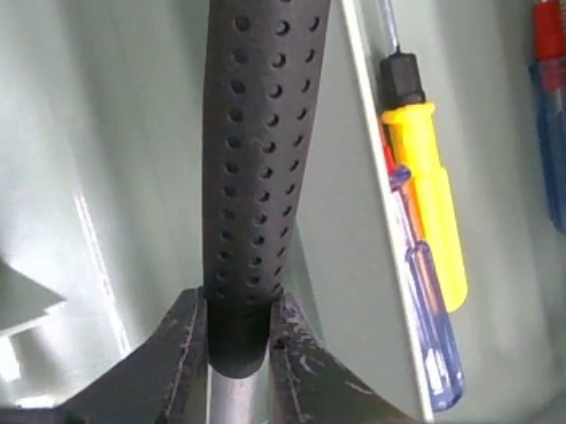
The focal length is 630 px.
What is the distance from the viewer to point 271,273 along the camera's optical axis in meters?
0.124

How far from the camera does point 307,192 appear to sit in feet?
0.687

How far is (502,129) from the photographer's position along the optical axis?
0.924 feet

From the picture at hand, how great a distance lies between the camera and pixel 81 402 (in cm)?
8.0

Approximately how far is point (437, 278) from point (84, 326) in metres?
0.174

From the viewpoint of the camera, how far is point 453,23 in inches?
10.28

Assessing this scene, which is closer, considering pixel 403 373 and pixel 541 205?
pixel 403 373

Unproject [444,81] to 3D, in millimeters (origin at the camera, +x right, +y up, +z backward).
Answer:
(65, 53, -258)

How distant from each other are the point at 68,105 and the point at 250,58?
0.229 metres

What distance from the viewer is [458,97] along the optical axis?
0.264 metres

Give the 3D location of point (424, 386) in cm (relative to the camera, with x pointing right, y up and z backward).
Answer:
(4.3, -5.4, -19.5)

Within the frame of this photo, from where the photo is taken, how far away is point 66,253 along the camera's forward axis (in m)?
0.301

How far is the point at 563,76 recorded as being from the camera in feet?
0.931

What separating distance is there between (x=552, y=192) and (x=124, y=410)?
10.46 inches

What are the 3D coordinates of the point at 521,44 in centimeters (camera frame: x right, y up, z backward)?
(10.7, 7.5, -28.9)

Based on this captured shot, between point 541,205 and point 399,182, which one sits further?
point 541,205

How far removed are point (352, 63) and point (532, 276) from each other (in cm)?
17.0

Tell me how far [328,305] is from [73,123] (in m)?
0.162

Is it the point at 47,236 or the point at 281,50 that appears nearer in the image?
the point at 281,50

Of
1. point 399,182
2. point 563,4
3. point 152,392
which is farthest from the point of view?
point 563,4

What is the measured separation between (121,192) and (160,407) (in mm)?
251

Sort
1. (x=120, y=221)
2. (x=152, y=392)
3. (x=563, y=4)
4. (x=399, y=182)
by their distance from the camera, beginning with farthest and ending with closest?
(x=120, y=221), (x=563, y=4), (x=399, y=182), (x=152, y=392)

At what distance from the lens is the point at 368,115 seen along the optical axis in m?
0.178
